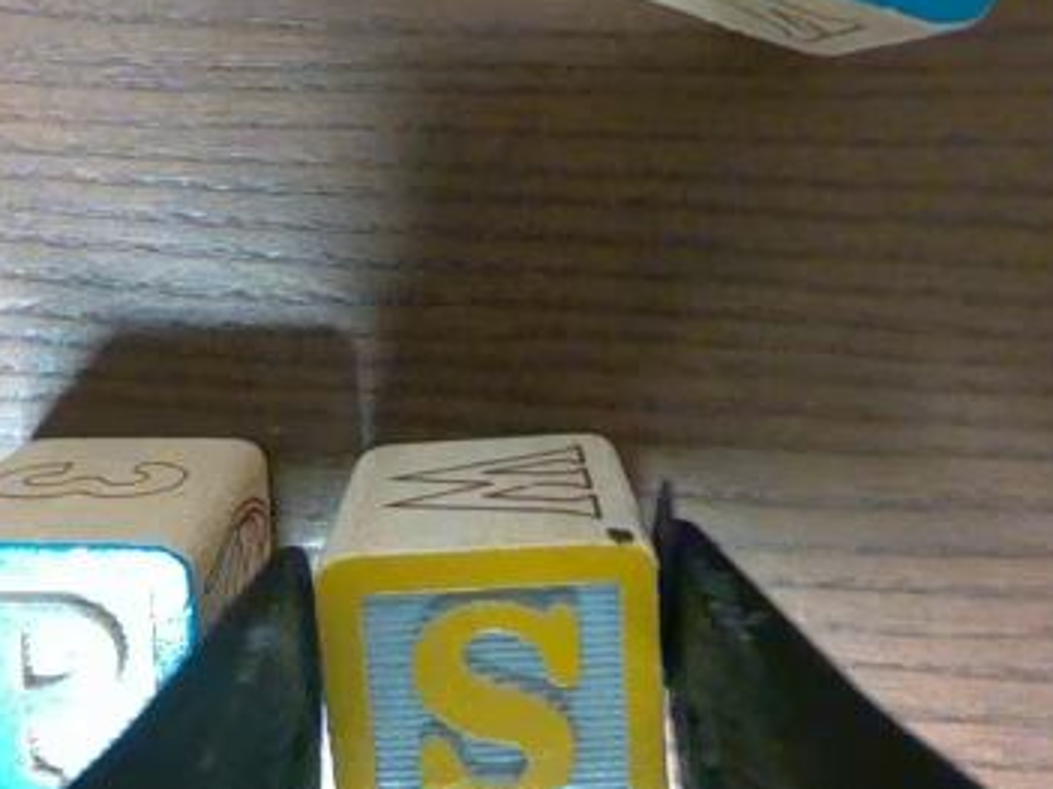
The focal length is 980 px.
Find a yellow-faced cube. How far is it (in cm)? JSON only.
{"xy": [487, 580], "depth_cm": 8.3}
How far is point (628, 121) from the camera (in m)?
0.107
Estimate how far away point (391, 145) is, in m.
0.108
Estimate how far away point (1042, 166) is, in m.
0.107
